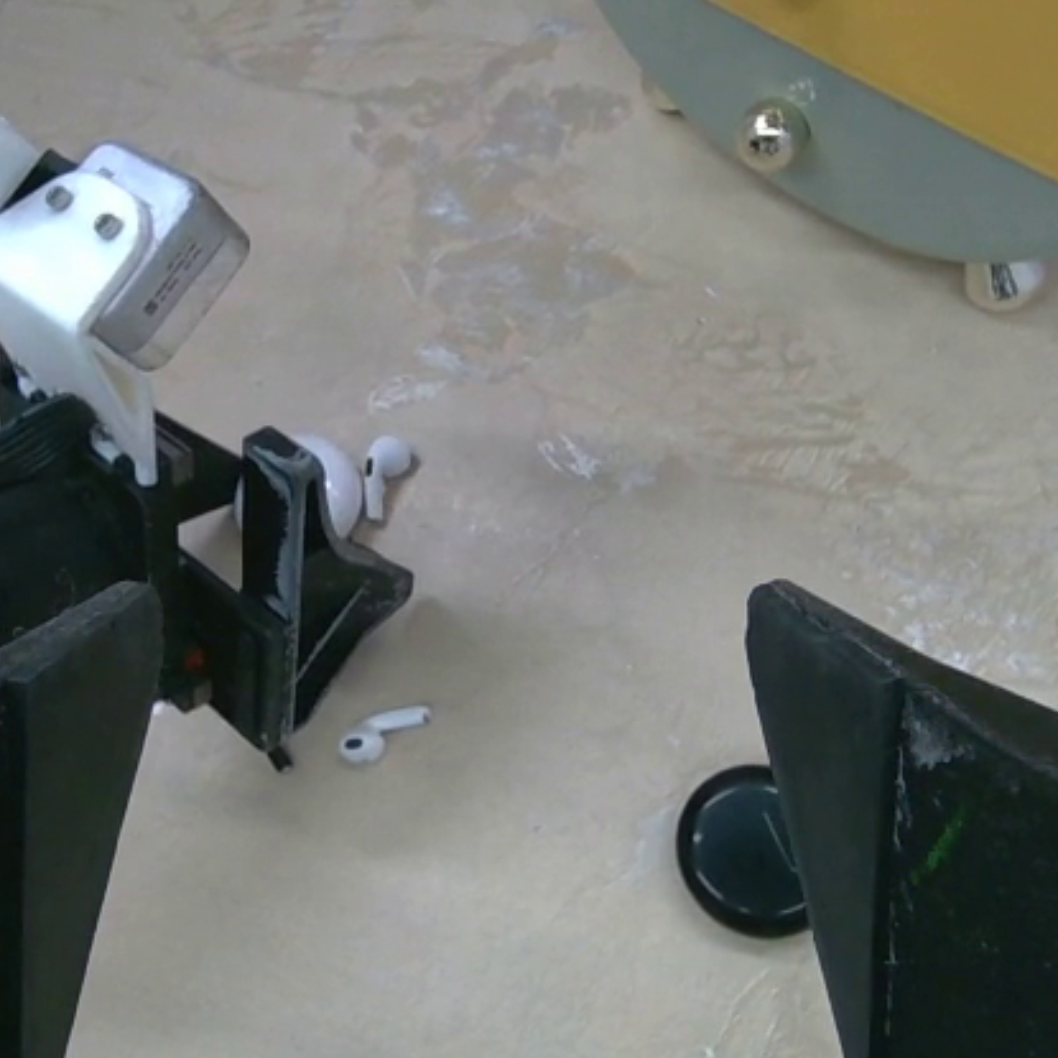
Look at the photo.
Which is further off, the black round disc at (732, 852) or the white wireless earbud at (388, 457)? The white wireless earbud is further.
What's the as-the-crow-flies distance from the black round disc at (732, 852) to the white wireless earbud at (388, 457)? Close to 18.2 centimeters.
